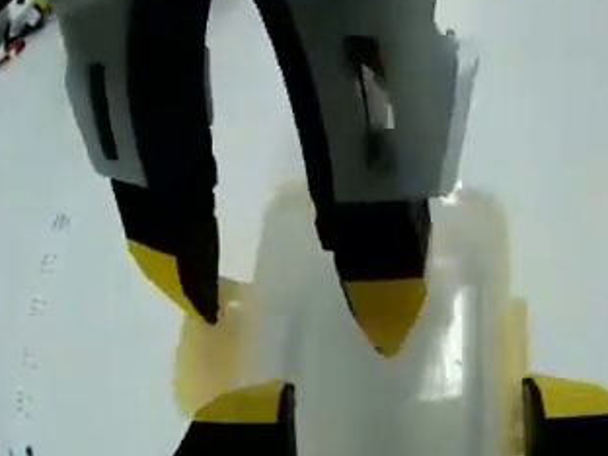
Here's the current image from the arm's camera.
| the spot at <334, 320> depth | 235 mm. |
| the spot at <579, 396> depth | 76 mm. |
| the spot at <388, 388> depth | 209 mm. |
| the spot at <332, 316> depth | 237 mm. |
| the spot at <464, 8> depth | 325 mm. |
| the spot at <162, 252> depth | 126 mm. |
